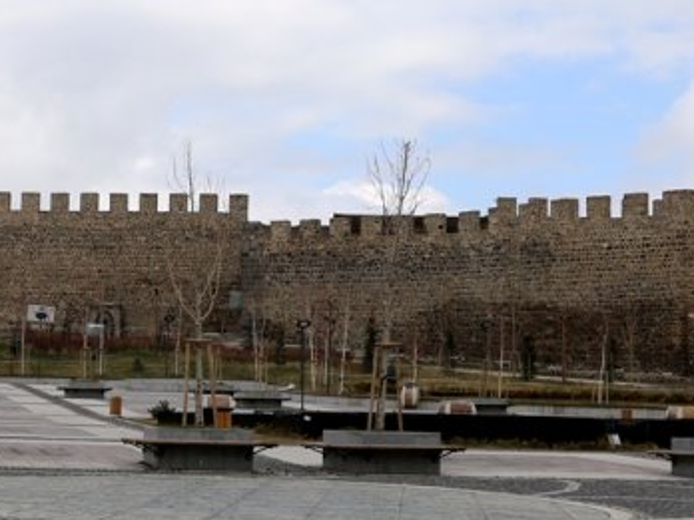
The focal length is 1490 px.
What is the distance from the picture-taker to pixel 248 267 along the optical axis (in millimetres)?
52163

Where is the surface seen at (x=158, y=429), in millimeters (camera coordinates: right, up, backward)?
(-1944, -1756, -15357)

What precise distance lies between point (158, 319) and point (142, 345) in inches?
200

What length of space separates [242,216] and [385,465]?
37.8 m

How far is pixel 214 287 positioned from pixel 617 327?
45.4 feet

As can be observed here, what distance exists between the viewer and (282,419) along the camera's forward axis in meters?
21.0

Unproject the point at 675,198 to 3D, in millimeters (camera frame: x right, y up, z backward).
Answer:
(9436, 1801, -44819)

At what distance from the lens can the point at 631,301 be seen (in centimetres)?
4485

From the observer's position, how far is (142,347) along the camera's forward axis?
46.6m

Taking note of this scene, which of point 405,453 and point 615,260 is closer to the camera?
point 405,453

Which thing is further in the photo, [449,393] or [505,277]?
[505,277]

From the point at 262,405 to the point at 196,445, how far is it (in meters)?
12.1

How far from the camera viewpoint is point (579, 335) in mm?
45354

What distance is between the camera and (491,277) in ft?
155

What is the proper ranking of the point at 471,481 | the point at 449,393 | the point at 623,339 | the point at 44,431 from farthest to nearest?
1. the point at 623,339
2. the point at 449,393
3. the point at 44,431
4. the point at 471,481

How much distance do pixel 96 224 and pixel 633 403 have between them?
25.4 m

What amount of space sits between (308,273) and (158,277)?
5.62m

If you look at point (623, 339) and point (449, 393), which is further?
point (623, 339)

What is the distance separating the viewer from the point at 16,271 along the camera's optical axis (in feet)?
172

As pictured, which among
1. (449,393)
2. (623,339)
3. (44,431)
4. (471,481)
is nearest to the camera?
(471,481)

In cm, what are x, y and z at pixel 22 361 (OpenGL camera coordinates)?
(-841, -266, -3826)

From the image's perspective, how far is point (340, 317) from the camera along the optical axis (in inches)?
1933

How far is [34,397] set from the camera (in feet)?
96.1
